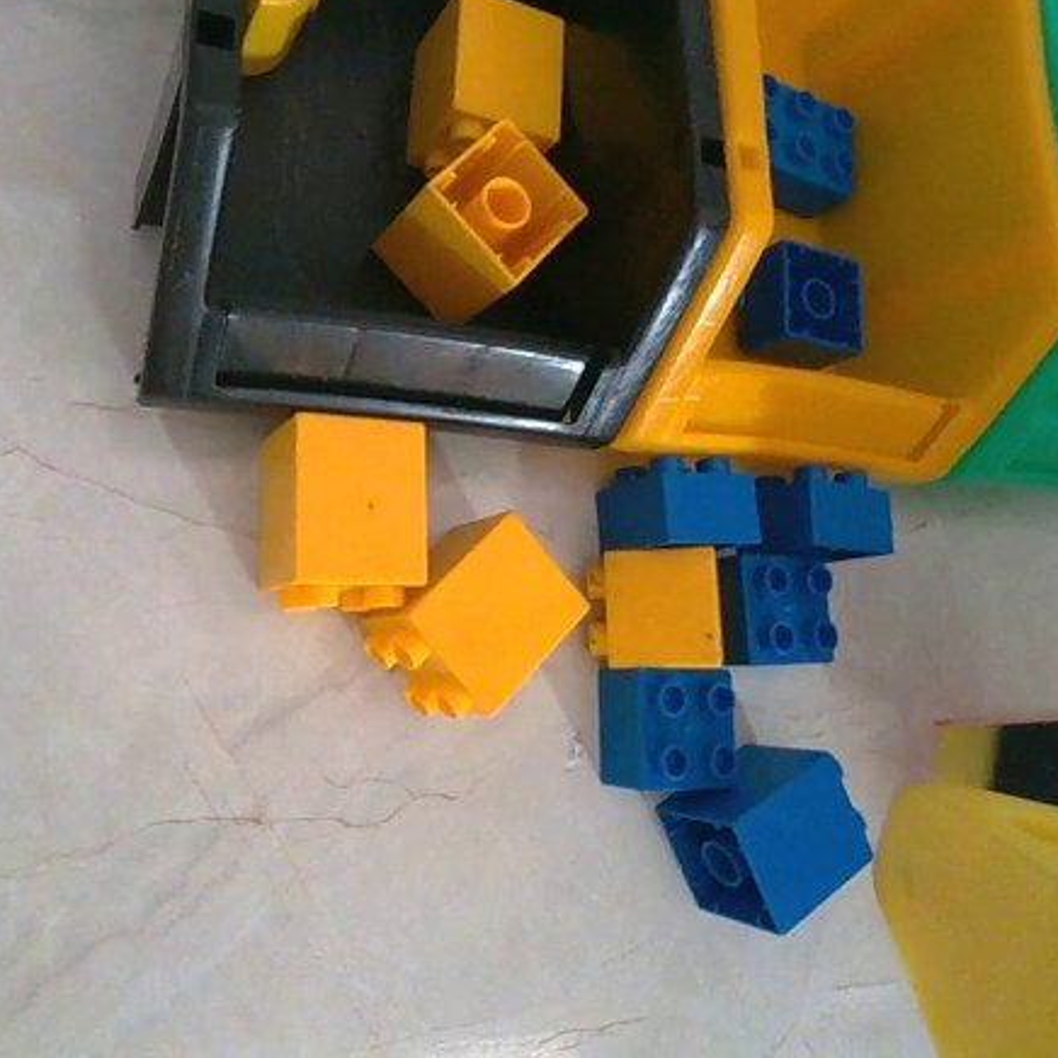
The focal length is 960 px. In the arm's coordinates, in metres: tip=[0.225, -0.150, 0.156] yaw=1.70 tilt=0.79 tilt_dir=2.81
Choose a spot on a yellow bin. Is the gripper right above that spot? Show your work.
Yellow bin: pixel (886, 3)
Spot straight below the gripper: (144, 765)
Offset right in the picture ≈ 0.218 m
Offset up in the picture ≈ 0.235 m
Picture right, in the arm's axes = (cos(yaw), sin(yaw)) = (cos(1.70), sin(1.70)) = (-0.129, 0.992)
Picture up, in the arm's axes = (-sin(yaw), cos(yaw)) = (-0.992, -0.129)
Move = offset right × picture right + offset up × picture up = 0.218 × (-0.129, 0.992) + 0.235 × (-0.992, -0.129) = (-0.261, 0.186) m
Goal = tip + move = (0.225, -0.150) + (-0.261, 0.186) = (-0.036, 0.036) m
Distance to move = √((-0.261)² + 0.186²) = 0.320 m
Lined up (within 0.02 m)? 0.320 ≥ 0.02, so no
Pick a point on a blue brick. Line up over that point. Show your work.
Blue brick: pixel (770, 845)
Spot straight below the gripper: (144, 765)
Offset right in the picture ≈ 0.151 m
Offset up in the picture ≈ -0.023 m
Picture right, in the arm's axes = (cos(yaw), sin(yaw)) = (cos(1.70), sin(1.70)) = (-0.129, 0.992)
Picture up, in the arm's axes = (-sin(yaw), cos(yaw)) = (-0.992, -0.129)
Move = offset right × picture right + offset up × picture up = 0.151 × (-0.129, 0.992) + (-0.023) × (-0.992, -0.129) = (0.003, 0.153) m
Goal = tip + move = (0.225, -0.150) + (0.003, 0.153) = (0.228, 0.003) m
Distance to move = √(0.003² + 0.153²) = 0.153 m
Lined up before the move (within 0.02 m)? 0.153 ≥ 0.02, so no
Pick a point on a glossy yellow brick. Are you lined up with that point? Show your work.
Glossy yellow brick: pixel (661, 619)
Spot straight below the gripper: (144, 765)
Offset right in the picture ≈ 0.129 m
Offset up in the picture ≈ 0.035 m
Picture right, in the arm's axes = (cos(yaw), sin(yaw)) = (cos(1.70), sin(1.70)) = (-0.129, 0.992)
Picture up, in the arm's axes = (-sin(yaw), cos(yaw)) = (-0.992, -0.129)
Move = offset right × picture right + offset up × picture up = 0.129 × (-0.129, 0.992) + 0.035 × (-0.992, -0.129) = (-0.051, 0.123) m
Goal = tip + move = (0.225, -0.150) + (-0.051, 0.123) = (0.174, -0.027) m
Distance to move = √((-0.051)² + 0.123²) = 0.133 m
Lined up (within 0.02 m)? 0.133 ≥ 0.02, so no
